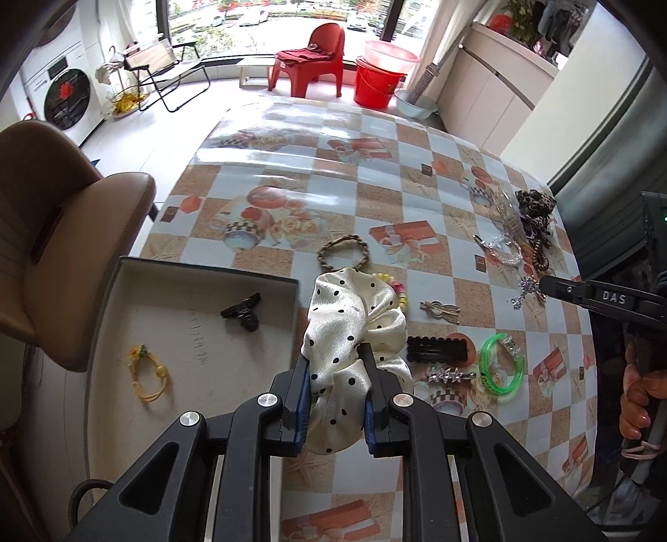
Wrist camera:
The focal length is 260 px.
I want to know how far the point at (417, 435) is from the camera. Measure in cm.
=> 6.1 cm
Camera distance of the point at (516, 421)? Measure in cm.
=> 24.4 cm
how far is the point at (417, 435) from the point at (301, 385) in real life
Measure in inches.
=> 1.7 in
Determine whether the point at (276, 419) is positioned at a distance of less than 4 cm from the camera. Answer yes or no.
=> no
